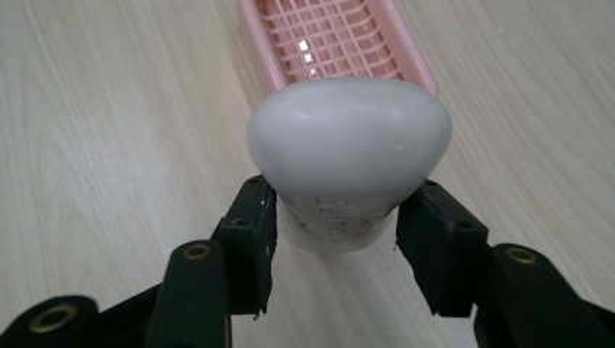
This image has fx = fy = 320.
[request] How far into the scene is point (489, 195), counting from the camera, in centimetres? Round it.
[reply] 19 centimetres
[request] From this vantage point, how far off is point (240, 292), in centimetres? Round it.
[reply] 7 centimetres
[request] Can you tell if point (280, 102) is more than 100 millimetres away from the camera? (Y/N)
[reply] N
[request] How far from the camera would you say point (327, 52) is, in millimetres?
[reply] 192 millimetres
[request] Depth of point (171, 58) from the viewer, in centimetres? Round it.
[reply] 19 centimetres
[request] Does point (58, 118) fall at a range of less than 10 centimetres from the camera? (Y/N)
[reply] N
